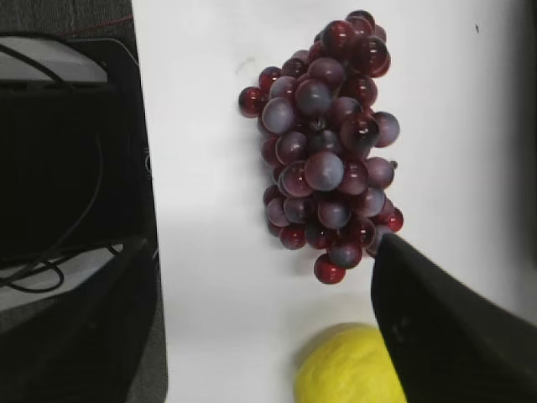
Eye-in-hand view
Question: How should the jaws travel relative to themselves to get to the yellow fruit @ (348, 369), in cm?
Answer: 4.8 cm to the right, then 12.2 cm down, then 7.2 cm forward

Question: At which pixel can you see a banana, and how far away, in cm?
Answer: not in this picture

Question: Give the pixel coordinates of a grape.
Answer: (329, 138)

